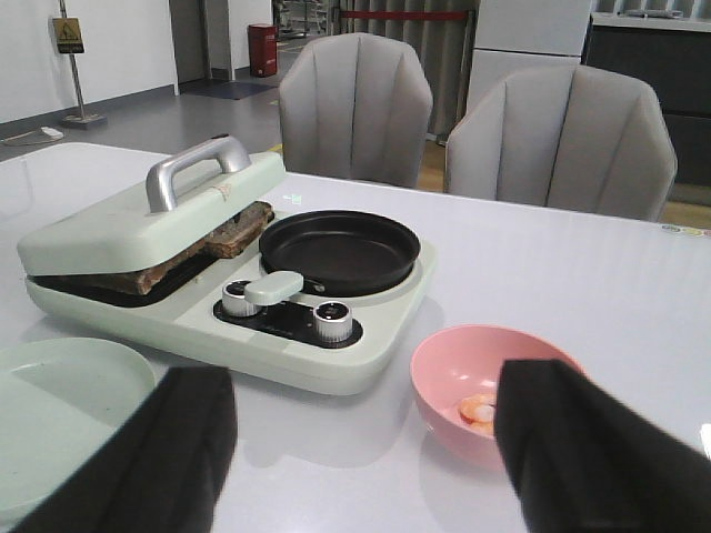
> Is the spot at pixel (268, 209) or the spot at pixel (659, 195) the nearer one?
The spot at pixel (268, 209).
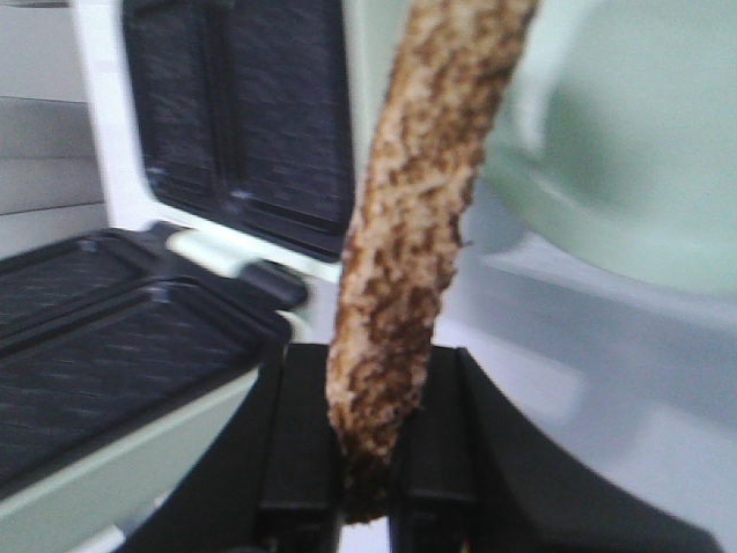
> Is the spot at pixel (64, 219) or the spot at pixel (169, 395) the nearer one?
The spot at pixel (169, 395).
